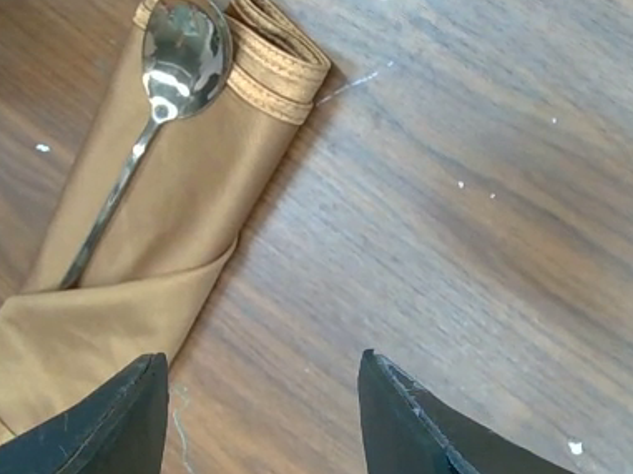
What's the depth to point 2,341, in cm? 33.0 cm from the camera.
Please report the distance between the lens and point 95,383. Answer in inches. It's roughly 12.6 in from the lens.
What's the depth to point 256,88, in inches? I'd estimate 9.9 in.
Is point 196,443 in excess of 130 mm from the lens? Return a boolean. True
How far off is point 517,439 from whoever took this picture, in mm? Estimated at 249 mm.
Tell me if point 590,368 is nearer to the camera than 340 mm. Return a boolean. True
